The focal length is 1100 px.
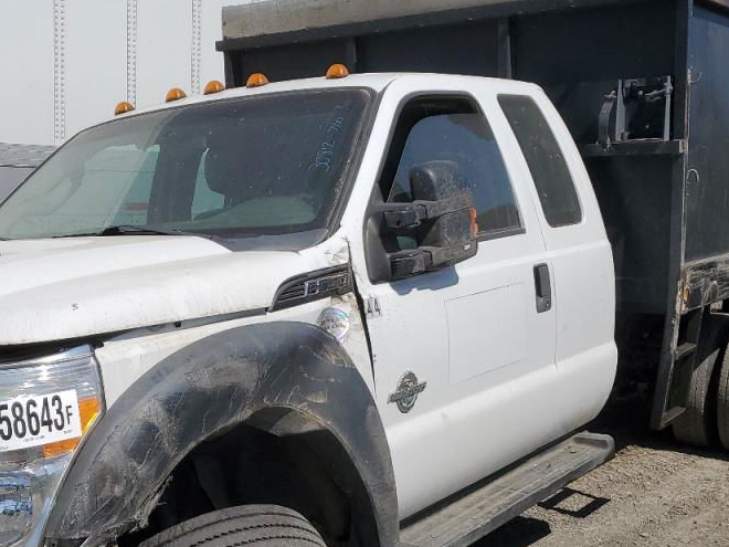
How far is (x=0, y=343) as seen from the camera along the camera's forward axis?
2.43 metres

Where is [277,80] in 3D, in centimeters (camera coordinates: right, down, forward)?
(-53, -116, 675)

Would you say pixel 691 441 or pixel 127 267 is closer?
pixel 127 267

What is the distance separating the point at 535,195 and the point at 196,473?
2152 millimetres

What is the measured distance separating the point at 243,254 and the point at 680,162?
9.74ft

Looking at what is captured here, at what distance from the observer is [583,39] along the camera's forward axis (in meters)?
5.80

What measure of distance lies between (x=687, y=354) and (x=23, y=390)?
4.52m

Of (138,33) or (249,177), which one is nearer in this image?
(249,177)

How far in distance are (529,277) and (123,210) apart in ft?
5.36

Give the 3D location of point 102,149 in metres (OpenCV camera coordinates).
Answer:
(-1.07, -0.51, 4.49)

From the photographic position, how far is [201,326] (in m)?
2.92

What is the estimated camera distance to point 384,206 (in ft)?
12.0

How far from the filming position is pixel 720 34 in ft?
20.1

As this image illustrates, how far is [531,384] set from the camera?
4507mm

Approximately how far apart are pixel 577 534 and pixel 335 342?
253 cm

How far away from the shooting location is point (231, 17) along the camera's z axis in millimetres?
6778

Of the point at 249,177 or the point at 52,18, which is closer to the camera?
the point at 249,177

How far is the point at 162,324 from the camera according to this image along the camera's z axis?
279 centimetres

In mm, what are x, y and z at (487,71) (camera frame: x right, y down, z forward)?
(633, -1046, 5952)

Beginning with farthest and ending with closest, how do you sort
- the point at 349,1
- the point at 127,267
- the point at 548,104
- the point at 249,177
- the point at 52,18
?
the point at 52,18 → the point at 349,1 → the point at 548,104 → the point at 249,177 → the point at 127,267

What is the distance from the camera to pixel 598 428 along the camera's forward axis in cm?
710

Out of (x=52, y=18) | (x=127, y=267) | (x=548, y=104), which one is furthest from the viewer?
(x=52, y=18)

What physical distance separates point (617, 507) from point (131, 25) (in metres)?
5.07
